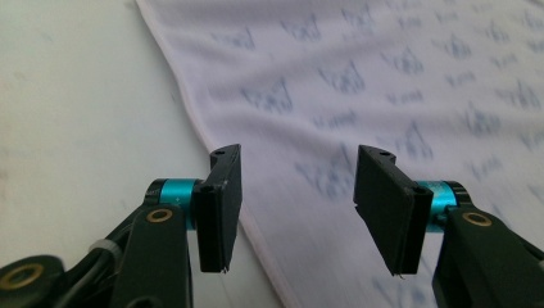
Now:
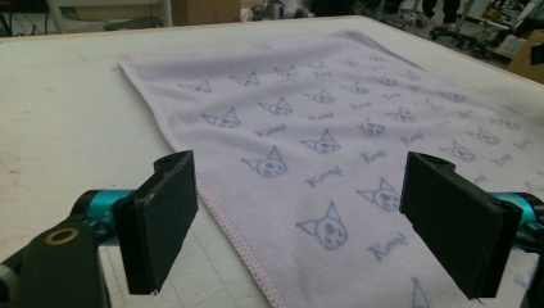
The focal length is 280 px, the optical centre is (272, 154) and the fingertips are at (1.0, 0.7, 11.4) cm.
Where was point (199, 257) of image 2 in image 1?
out of view
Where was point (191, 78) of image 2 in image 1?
[228, 24]
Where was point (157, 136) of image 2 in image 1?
[181, 122]
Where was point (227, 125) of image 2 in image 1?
[275, 107]
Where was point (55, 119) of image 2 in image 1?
[54, 89]
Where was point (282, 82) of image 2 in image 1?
[354, 37]
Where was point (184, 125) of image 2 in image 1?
[216, 105]
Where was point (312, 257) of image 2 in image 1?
out of view
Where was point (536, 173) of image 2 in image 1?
out of view
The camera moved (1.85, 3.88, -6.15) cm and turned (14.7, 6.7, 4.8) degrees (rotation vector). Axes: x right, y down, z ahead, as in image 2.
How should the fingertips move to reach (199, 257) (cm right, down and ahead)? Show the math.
In image 1: out of view, so can't triangulate
Depth by eye ≈ 13.8 cm
Right of the camera = (x - centre x) · depth / focal length = (199 - 272) · 13.8 / 280 = -3.6 cm
Down from the camera = (y - centre y) · depth / focal length = (257 - 154) · 13.8 / 280 = 5.1 cm
From the fingertips = (right, down, depth) - fingertips = (-3.6, 5.1, 13.8) - (1.0, 0.7, 11.4) = (-4.6, 4.4, 2.4) cm
Between the fingers? no
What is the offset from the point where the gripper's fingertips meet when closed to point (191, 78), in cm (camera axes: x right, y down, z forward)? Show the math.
In image 1: (228, 24)
Lens distortion: small
With the camera's turn undone = (228, 24) rotated by (-14.7, -6.7, -4.8) degrees = (191, 107)
Shift in y = 107 - 78 = 29 px
Pixels from centre = 107 - 154 = -47 px
Depth = (focal length · move down - pixels from centre · move ahead) / shift = (280 · 3.88 - (-47) · (-6.15)) / 29 = (1086.4 - 289.05) / 29 = 797.35 / 29 = 27.5 cm
Right of the camera = (x - centre x) · depth / focal length = (191 - 272) · 27.5 / 280 = -8.0 cm
Down from the camera = (y - centre y) · depth / focal length = (78 - 154) · 27.5 / 280 = -7.5 cm
From the fingertips = (right, down, depth) - fingertips = (-8.0, -7.5, 27.5) - (1.0, 0.7, 11.4) = (-9.0, -8.2, 16.1) cm
Between the fingers? no
